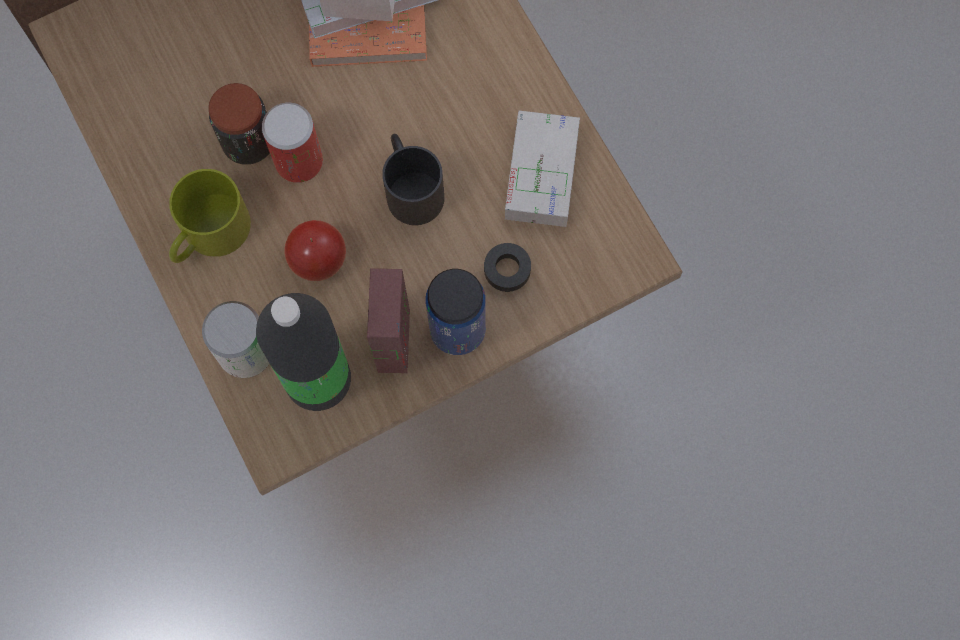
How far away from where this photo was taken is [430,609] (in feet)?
7.777

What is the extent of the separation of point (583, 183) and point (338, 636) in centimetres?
92.0

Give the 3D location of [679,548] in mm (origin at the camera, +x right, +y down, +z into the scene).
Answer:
(339, 388, 2397)

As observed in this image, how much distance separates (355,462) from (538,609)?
40.1 centimetres

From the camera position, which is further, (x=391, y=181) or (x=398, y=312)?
(x=391, y=181)

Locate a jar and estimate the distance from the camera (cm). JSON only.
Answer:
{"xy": [456, 311], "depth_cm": 171.1}

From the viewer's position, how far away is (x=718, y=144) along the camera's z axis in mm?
2605

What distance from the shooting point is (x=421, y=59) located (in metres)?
1.974

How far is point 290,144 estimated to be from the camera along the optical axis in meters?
1.808

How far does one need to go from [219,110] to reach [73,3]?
34.3 centimetres

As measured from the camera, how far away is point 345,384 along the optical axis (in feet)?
5.928

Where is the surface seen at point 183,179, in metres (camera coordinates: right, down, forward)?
(-0.385, -0.183, 1.834)

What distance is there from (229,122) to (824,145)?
1.237m

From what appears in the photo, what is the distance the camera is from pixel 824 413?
2.461m

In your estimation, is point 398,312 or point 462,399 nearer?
point 398,312

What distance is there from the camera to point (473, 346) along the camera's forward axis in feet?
6.006

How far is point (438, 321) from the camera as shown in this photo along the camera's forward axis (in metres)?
1.726

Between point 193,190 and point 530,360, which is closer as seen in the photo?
point 193,190

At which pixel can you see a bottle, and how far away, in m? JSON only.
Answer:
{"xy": [304, 351], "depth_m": 1.597}
